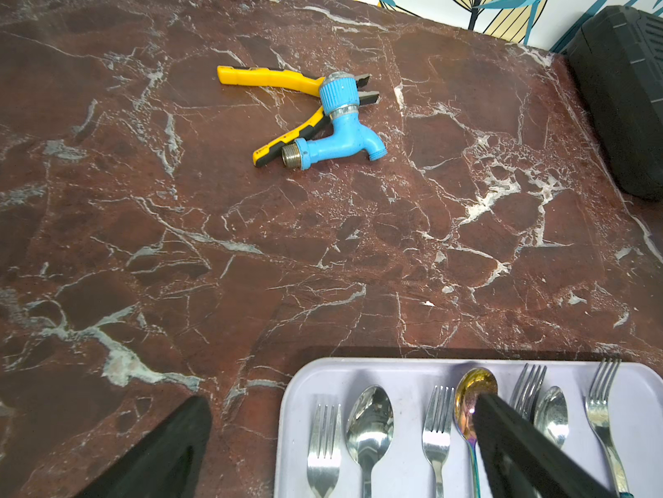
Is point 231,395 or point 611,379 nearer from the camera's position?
point 231,395

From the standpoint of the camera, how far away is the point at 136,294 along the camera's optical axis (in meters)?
0.221

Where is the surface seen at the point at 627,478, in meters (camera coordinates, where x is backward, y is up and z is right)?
(-0.241, -0.194, 0.267)

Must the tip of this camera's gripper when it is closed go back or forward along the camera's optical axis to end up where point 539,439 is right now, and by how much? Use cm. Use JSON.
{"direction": "back", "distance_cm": 2.6}

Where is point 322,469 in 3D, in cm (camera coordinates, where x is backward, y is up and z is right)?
(-20.0, -14.7, -0.6)

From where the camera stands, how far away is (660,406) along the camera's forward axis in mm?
269

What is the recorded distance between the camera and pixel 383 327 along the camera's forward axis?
248 millimetres

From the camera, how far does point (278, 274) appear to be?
0.809ft

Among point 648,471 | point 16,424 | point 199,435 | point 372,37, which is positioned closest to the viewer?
point 199,435

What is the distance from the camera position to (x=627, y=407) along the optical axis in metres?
0.263

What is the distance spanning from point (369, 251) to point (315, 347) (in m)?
0.097

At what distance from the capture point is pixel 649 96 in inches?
13.33

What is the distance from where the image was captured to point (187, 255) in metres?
0.238

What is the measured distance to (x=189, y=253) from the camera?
239 mm

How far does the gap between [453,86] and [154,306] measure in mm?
425

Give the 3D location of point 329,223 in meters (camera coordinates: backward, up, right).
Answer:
(-0.273, 0.024, -0.001)

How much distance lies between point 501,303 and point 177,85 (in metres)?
0.393

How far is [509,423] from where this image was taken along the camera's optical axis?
76 millimetres

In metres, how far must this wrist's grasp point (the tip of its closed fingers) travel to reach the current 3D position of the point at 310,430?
0.138

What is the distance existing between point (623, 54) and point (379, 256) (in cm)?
45.0

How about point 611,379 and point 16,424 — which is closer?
point 16,424

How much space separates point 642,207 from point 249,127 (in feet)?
1.735

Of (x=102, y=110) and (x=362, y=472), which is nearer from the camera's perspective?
(x=362, y=472)

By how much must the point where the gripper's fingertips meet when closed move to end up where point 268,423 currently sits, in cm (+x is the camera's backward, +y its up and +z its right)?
(-11.3, -7.0, -5.0)

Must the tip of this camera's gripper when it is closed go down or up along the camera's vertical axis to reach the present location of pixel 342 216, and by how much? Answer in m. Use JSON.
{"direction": "up", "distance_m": 0.080}

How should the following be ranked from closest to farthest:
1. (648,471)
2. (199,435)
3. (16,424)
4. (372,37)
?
1. (199,435)
2. (16,424)
3. (648,471)
4. (372,37)

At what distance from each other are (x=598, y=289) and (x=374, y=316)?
27.5 cm
